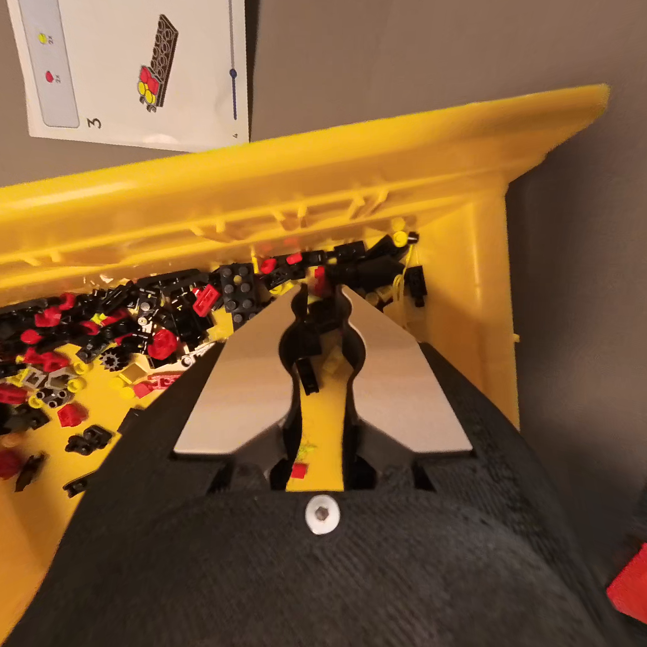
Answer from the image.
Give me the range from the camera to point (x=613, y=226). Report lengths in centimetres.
about 16.0 cm
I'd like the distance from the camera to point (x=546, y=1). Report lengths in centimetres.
about 13.6 cm
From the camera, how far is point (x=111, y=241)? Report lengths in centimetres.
about 7.9 cm
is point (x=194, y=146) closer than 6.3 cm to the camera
no
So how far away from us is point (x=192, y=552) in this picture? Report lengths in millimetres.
about 46 mm
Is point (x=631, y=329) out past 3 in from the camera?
yes
